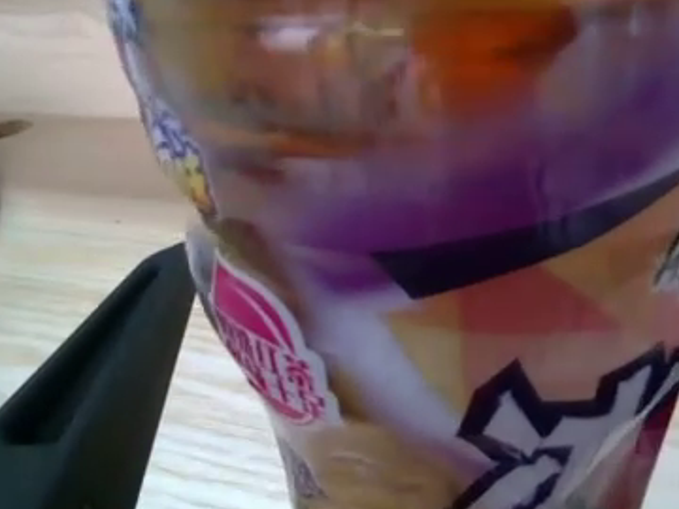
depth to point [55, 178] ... 45.1 cm
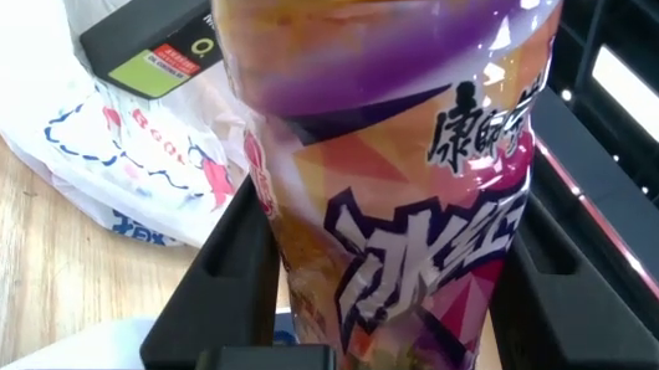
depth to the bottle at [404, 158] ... 6.3 cm
